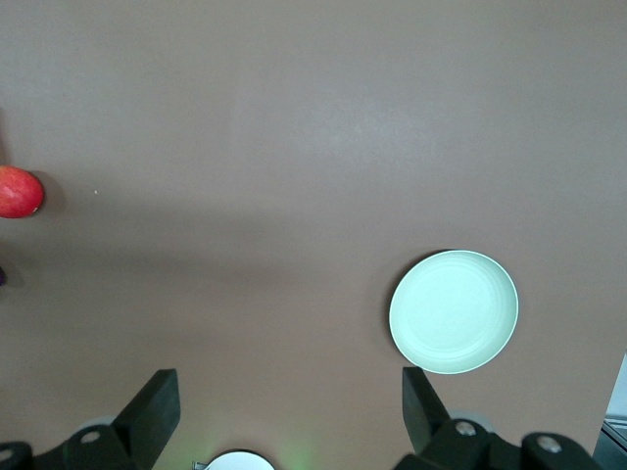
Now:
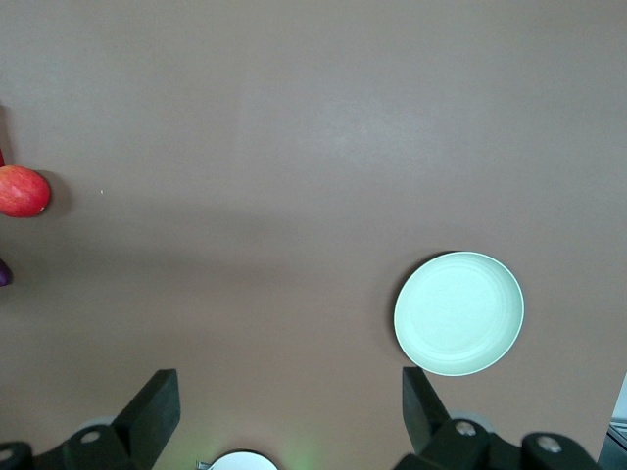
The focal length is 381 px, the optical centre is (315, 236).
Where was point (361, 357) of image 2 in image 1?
[357, 356]
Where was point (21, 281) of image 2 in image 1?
[14, 282]
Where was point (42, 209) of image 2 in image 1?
[35, 209]
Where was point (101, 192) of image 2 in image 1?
[95, 192]
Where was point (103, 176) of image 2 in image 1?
[97, 176]
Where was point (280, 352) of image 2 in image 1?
[276, 352]
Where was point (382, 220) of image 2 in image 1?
[377, 219]
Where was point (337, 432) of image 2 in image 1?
[333, 431]
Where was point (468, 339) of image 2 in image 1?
[463, 337]
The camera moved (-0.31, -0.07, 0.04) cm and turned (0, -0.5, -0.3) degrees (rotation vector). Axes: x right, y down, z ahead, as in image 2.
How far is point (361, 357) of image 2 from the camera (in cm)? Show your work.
Match in image 1: (357, 356)
Lens distortion: small
With the camera's turn undone = (357, 356) rotated by (0, 0.5, 0.3) degrees = (360, 356)
Disparity in x = 360 - 361 = -1 px, too small to triangulate
Depth ≈ 68.0 cm
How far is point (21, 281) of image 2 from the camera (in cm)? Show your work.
Match in image 1: (14, 282)
Lens distortion: small
With the camera's turn undone = (14, 282) rotated by (0, 0.5, 0.3) degrees = (19, 280)
Disparity in x = 19 - 21 = -2 px, too small to triangulate
Depth ≈ 63.5 cm
